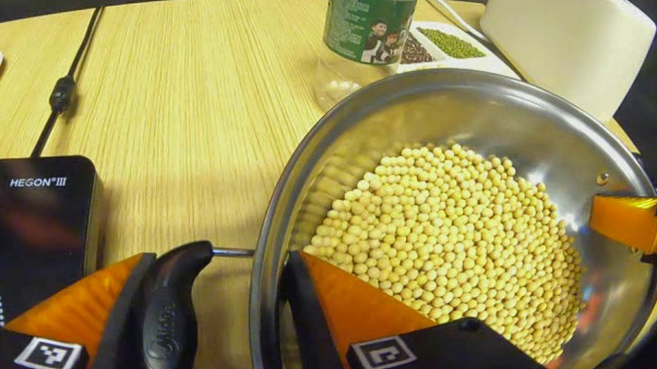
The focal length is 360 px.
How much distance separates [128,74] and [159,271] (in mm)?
240

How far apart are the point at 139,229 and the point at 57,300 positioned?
10.8cm

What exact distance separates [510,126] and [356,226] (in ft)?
0.45

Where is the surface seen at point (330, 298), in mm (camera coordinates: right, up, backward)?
(3, -45, -116)

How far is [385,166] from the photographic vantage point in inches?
8.67

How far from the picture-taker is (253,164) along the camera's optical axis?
0.790 ft

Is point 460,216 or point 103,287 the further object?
point 460,216

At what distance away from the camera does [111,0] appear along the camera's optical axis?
34.6 cm

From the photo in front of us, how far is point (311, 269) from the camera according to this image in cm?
13.5

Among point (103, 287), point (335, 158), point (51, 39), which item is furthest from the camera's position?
point (51, 39)

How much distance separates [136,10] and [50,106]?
0.755ft

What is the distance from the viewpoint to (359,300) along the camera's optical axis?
115mm

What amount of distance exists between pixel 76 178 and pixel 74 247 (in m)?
0.05

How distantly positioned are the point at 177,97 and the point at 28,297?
212mm

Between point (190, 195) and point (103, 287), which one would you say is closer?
point (103, 287)

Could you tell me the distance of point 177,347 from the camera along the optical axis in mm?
92

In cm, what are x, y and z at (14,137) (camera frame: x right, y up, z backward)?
(-24.3, 2.9, -19.1)

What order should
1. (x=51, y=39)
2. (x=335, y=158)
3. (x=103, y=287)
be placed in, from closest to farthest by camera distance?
(x=103, y=287), (x=335, y=158), (x=51, y=39)

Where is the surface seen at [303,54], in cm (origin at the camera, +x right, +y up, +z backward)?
(-2.0, 15.0, -33.4)

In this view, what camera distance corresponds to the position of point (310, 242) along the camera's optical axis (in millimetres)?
183

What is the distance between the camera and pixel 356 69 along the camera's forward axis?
0.831 feet

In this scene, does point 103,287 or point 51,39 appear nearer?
point 103,287

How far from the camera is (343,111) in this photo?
6.49 inches
